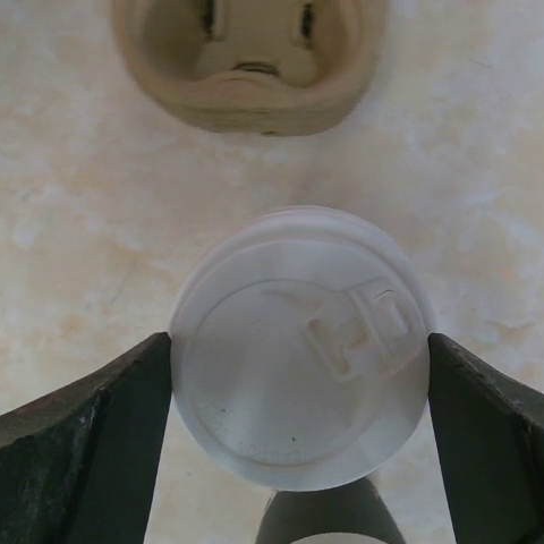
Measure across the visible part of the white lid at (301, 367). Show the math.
True size: about 8.1 cm
Endpoints: (301, 207), (301, 490)
Size in pixels = 490 - 207 = 283 px
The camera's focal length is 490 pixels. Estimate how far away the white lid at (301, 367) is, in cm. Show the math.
Distance from the camera = focal length * true size / size in pixels = 490 * 8.1 / 283 = 14.0 cm
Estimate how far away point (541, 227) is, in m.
0.276
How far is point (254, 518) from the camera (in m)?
0.278
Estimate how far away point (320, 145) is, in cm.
26.8
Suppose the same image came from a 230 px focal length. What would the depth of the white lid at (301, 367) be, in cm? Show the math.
Distance from the camera = focal length * true size / size in pixels = 230 * 8.1 / 283 = 6.6 cm
